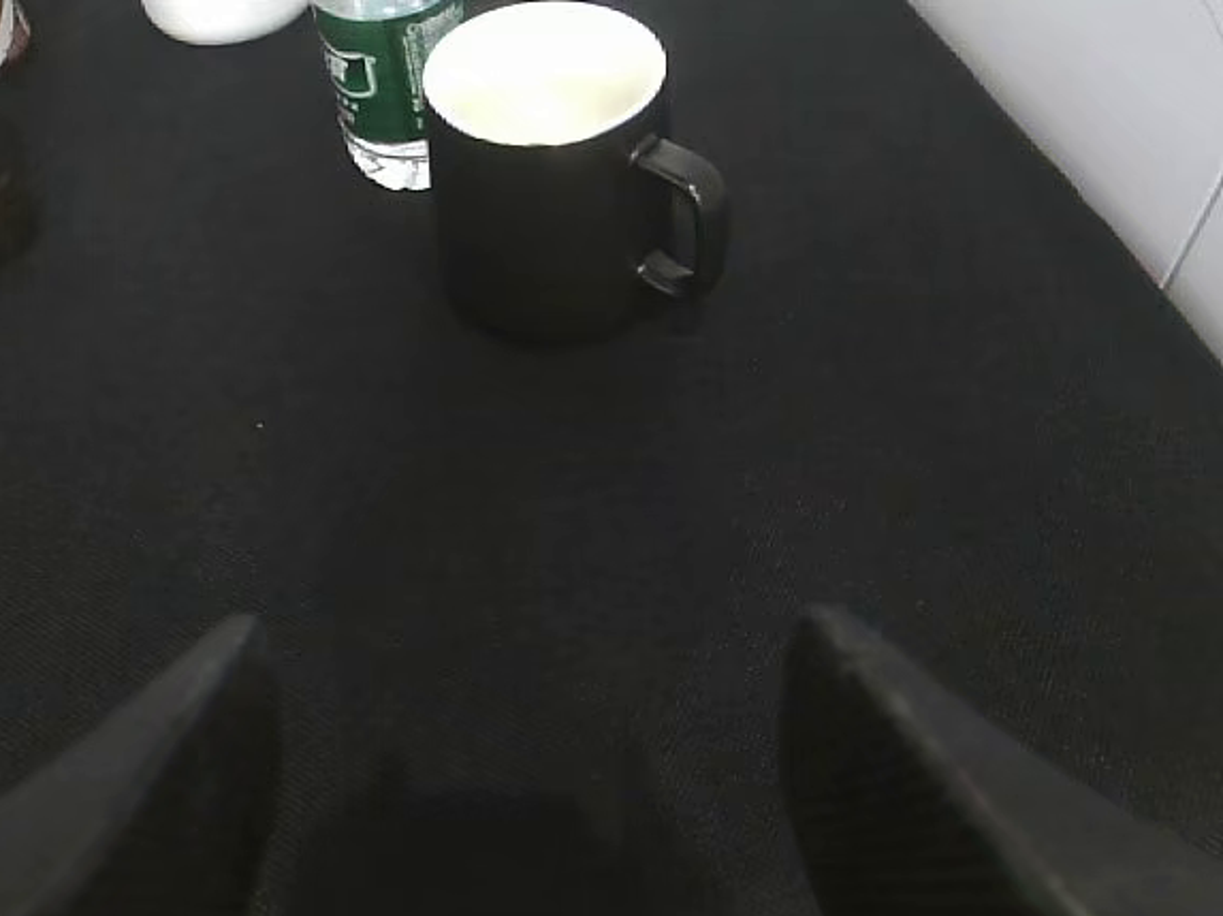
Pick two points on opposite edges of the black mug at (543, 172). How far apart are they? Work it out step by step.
Real span: about 7.3 cm
Endpoints: (431, 187), (698, 153)
Span in the image = sqrt((698 - 431)^2 + (187 - 153)^2) = 269 px
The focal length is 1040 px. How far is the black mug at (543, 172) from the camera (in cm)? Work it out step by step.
Distance = focal length * real span / span in the image = 1040 * 7.3 / 269 = 28.2 cm
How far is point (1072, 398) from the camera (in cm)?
29.0
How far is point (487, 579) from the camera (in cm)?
26.5
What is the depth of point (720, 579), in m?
0.261
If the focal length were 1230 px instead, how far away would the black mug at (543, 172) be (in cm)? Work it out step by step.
Distance = focal length * real span / span in the image = 1230 * 7.3 / 269 = 33.4 cm
